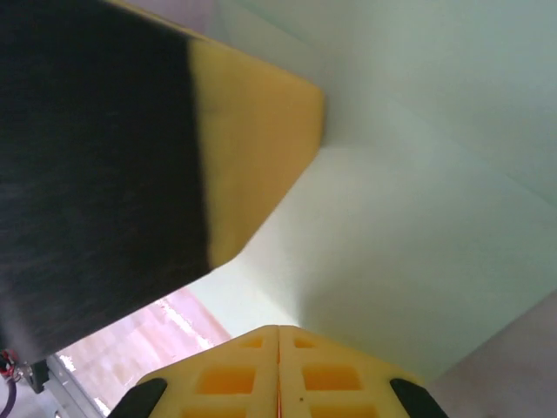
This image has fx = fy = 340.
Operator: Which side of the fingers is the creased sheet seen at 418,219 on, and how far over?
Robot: Right by 29 mm.
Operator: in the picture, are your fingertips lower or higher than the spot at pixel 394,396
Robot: Higher.
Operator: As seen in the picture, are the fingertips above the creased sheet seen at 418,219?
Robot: No.
